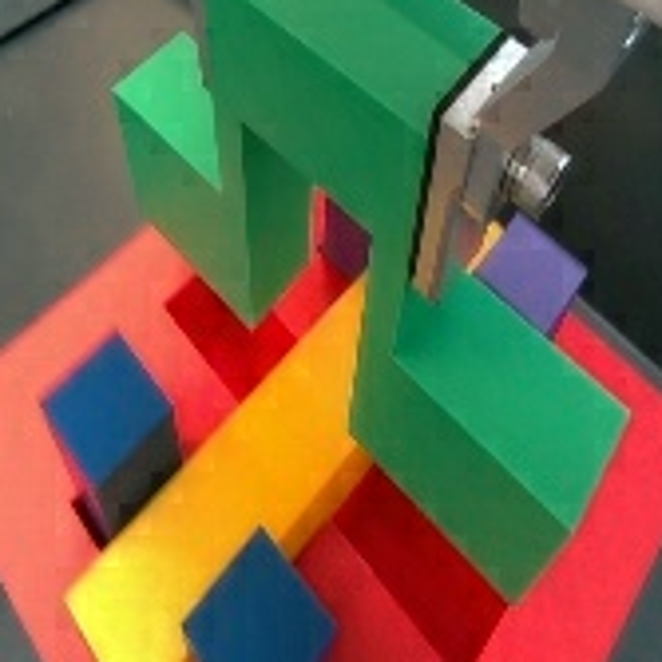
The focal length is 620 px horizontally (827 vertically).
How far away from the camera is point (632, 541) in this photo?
0.803ft

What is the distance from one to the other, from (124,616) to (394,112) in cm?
14.4

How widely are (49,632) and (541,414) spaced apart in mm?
171

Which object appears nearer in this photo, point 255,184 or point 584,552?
point 255,184

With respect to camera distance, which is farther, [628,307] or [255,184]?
[628,307]

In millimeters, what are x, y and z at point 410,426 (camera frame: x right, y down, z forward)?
(20, 18, 162)

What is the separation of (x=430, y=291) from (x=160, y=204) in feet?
0.36

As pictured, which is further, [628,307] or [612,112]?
[628,307]

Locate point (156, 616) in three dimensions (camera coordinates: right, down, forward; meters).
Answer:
(-0.054, 0.066, 0.191)

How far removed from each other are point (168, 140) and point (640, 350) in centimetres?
28.0

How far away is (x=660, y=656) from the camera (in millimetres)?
283

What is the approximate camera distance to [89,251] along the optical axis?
1.133 ft

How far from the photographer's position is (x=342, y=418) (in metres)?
0.23

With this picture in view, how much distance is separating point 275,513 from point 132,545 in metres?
0.05

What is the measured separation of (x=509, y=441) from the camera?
146 mm

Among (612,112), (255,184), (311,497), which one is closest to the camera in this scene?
(255,184)

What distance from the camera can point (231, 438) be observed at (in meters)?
0.22

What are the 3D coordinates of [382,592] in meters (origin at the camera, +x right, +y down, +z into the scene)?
(0.018, 0.070, 0.228)

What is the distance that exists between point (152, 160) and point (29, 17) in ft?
0.99

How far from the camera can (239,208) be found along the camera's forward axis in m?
0.17

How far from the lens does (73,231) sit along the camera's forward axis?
35.0 centimetres

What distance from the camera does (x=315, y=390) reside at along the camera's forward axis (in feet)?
0.75

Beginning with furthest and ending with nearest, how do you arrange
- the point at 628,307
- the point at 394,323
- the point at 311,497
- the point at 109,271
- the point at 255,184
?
the point at 628,307
the point at 109,271
the point at 311,497
the point at 255,184
the point at 394,323
